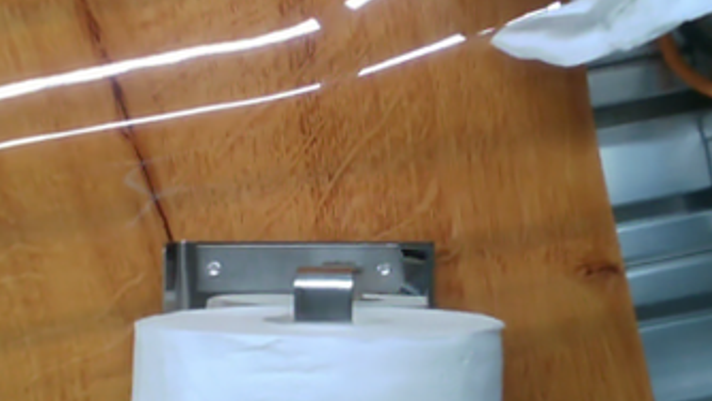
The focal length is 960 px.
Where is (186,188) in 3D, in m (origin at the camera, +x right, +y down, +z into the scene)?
(-0.065, -0.004, 0.367)

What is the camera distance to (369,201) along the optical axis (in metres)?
0.370

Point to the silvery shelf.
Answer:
(297, 261)

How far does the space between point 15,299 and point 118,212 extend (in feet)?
0.165

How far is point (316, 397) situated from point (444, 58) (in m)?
0.171

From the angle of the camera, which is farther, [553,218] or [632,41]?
[553,218]

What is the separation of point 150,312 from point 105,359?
2.4 cm

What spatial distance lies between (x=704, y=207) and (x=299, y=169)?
15.9 centimetres

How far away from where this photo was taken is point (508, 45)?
35.8 cm

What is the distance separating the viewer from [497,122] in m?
0.374

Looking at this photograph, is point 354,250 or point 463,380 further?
point 354,250

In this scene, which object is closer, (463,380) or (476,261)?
(463,380)

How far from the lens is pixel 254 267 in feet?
1.179

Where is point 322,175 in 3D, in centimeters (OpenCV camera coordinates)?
(-1.3, -0.9, 37.0)

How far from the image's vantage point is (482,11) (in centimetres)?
37.7

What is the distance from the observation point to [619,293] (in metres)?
0.373

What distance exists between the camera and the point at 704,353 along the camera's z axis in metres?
0.376

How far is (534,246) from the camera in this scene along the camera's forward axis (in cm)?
37.3
